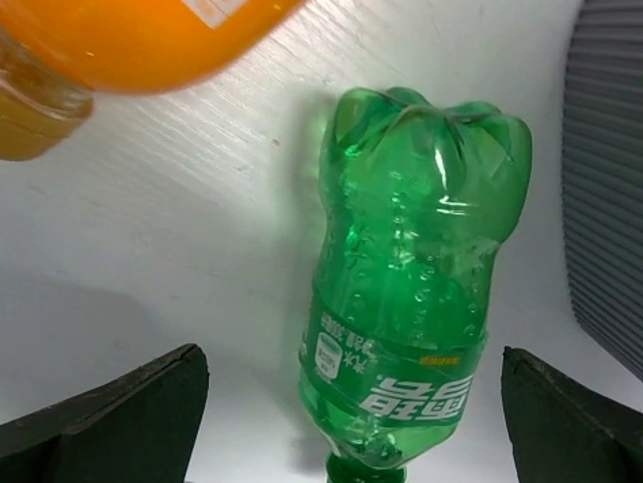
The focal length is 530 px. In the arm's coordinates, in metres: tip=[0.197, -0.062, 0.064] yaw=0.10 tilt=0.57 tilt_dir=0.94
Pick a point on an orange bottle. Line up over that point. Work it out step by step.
Orange bottle: pixel (42, 38)
Going straight down, the gripper lands at: (338, 339)
Gap right in the picture ~ -0.057 m
Gap up in the picture ~ 0.082 m
Picture right, in the arm's axes = (cos(yaw), sin(yaw)) = (cos(0.10), sin(0.10)) = (0.995, 0.100)
Picture up, in the arm's axes = (-sin(yaw), cos(yaw)) = (-0.100, 0.995)
Move = gap right * picture right + gap up * picture up = -0.057 * (0.995, 0.100) + 0.082 * (-0.100, 0.995) = (-0.065, 0.076) m
Target = tip + move = (0.197, -0.062) + (-0.065, 0.076) = (0.132, 0.014) m
Distance to move = sqrt((-0.065)**2 + 0.076**2) = 0.100 m
Lined up already (within 0.02 m)? 0.100 >= 0.02, so no
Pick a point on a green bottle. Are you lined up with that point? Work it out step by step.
Green bottle: pixel (425, 183)
Going straight down, the gripper lands at: (338, 339)
Gap right in the picture ~ 0.024 m
Gap up in the picture ~ 0.046 m
Picture right, in the arm's axes = (cos(yaw), sin(yaw)) = (cos(0.10), sin(0.10)) = (0.995, 0.100)
Picture up, in the arm's axes = (-sin(yaw), cos(yaw)) = (-0.100, 0.995)
Move = gap right * picture right + gap up * picture up = 0.024 * (0.995, 0.100) + 0.046 * (-0.100, 0.995) = (0.019, 0.048) m
Target = tip + move = (0.197, -0.062) + (0.019, 0.048) = (0.216, -0.014) m
Distance to move = sqrt(0.019**2 + 0.048**2) = 0.052 m
Lined up (within 0.02 m)? 0.052 >= 0.02, so no
